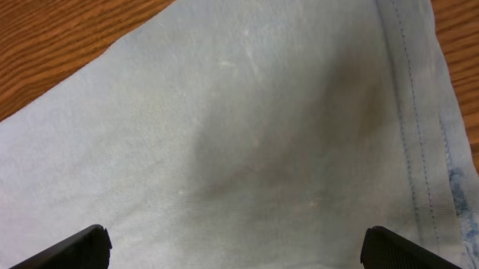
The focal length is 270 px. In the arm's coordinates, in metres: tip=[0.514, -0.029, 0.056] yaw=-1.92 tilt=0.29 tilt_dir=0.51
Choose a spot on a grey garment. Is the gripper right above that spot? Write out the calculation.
Grey garment: at (253, 134)
Going straight down, the gripper lands at: (259, 179)
Error right in the image ≈ -0.004 m
Error up in the image ≈ 0.025 m
Image right, in the arm's axes = (cos(yaw), sin(yaw)) = (cos(-1.92), sin(-1.92)) = (-0.342, -0.940)
Image up, in the arm's axes = (-sin(yaw), cos(yaw)) = (0.940, -0.342)
Move = error right × image right + error up × image up = -0.004 × (-0.342, -0.940) + 0.025 × (0.940, -0.342) = (0.025, -0.005) m
Goal = tip + move = (0.514, -0.029) + (0.025, -0.005) = (0.539, -0.034) m
Length of the move = √(0.025² + (-0.005)²) = 0.025 m
Lined up (within 0.02 m)? 0.025 ≥ 0.02, so no
